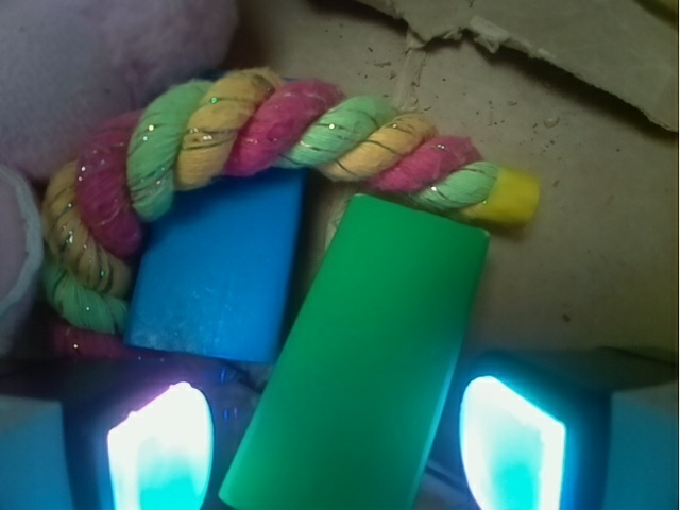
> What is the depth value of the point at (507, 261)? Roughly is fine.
9 cm
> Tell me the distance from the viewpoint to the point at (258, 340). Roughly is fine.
7 cm
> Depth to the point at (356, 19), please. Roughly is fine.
11 cm
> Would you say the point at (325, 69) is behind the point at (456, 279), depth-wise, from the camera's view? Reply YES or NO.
YES
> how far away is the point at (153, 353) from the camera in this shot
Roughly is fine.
7 cm
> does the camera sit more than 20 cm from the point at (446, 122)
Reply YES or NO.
NO
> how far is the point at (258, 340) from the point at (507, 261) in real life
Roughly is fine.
7 cm
